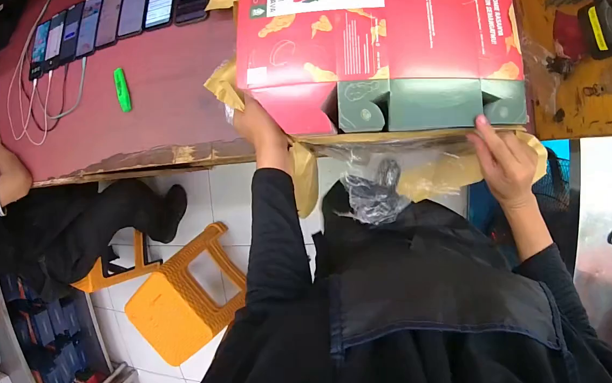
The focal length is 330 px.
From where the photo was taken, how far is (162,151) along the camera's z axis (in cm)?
62.5

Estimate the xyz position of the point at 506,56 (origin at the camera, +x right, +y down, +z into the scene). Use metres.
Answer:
(0.233, -0.163, 0.319)

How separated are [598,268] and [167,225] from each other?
1.611 m

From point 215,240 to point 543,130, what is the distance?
1191 mm

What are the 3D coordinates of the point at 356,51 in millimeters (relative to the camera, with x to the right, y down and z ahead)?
(53, -160, 354)

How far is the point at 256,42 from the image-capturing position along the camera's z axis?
372 mm

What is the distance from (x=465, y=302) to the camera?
0.688 feet

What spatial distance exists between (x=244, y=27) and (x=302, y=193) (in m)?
0.261

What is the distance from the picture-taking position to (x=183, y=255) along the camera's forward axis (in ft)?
3.599

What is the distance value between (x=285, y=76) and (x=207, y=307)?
0.875 meters

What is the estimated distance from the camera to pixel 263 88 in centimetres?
37.7

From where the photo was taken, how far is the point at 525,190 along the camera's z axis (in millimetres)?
341

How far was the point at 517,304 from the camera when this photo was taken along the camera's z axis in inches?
7.99

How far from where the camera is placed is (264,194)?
0.440m

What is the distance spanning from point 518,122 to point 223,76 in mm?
429

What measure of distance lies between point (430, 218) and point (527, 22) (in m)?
0.425

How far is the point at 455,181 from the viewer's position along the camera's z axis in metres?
0.430

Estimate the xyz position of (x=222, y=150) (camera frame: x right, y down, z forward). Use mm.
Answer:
(-155, -74, 597)
